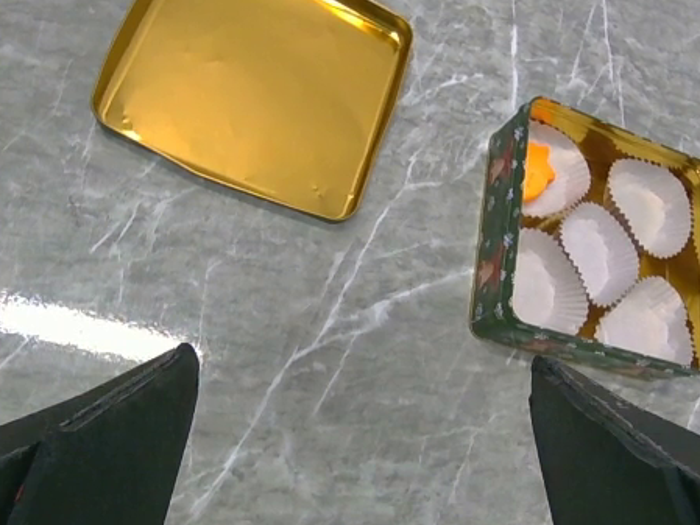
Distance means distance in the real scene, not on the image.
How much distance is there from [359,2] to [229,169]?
0.17m

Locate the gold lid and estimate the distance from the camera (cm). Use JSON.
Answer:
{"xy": [258, 64], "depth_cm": 42.9}

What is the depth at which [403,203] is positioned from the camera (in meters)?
0.43

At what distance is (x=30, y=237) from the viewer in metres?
0.35

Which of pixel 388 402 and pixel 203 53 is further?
pixel 203 53

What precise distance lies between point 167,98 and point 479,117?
0.23 meters

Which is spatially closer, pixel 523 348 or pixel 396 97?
pixel 523 348

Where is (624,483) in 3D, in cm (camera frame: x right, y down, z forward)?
(4.1, 3.3, 8.7)

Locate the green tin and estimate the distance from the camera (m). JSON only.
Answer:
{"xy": [502, 251], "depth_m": 0.399}

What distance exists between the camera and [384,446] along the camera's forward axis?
1.242 feet

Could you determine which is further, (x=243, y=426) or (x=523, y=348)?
(x=523, y=348)

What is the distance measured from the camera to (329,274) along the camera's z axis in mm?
401

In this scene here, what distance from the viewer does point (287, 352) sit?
37.8 cm

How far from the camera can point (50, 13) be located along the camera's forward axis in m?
0.40

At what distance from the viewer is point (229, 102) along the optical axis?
0.41m

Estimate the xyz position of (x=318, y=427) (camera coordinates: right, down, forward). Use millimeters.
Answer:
(-19, 101, 370)

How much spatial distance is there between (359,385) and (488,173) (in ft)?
0.62

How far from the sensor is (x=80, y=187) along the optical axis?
0.37 m

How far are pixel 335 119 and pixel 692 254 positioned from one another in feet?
0.95
